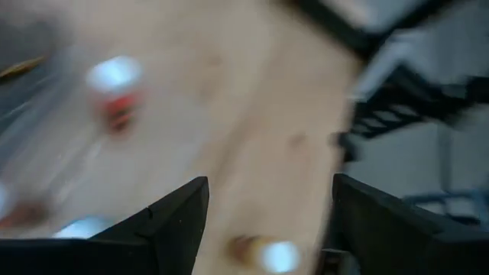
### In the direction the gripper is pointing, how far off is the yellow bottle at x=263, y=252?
Close to 9.2 centimetres.

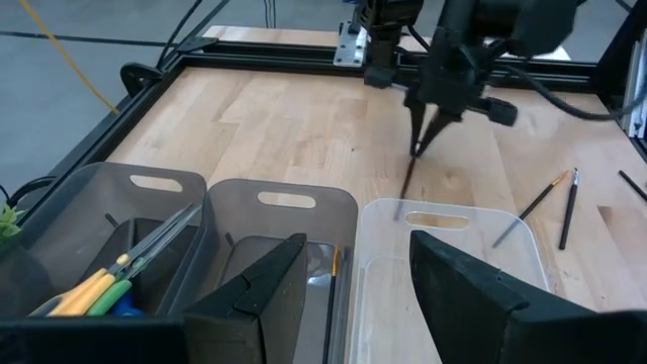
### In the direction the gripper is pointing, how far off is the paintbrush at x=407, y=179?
Close to 29.3 centimetres.

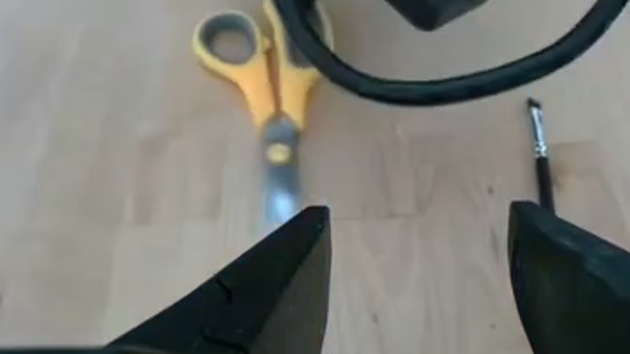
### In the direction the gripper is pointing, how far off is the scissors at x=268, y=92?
Close to 19.2 centimetres.

